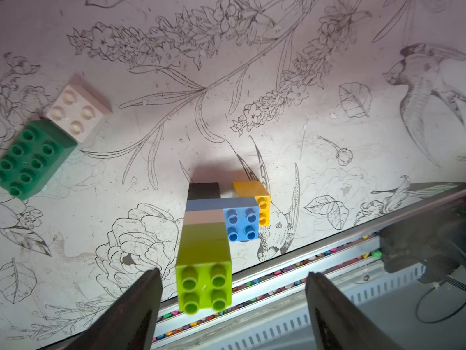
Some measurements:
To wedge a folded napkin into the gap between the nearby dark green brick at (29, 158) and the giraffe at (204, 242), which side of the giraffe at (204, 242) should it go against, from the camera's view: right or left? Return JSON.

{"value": "left"}

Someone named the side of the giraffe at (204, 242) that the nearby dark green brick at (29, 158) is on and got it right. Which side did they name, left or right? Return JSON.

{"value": "left"}

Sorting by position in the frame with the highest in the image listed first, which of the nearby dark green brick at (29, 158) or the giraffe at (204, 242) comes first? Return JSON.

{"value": "the nearby dark green brick"}

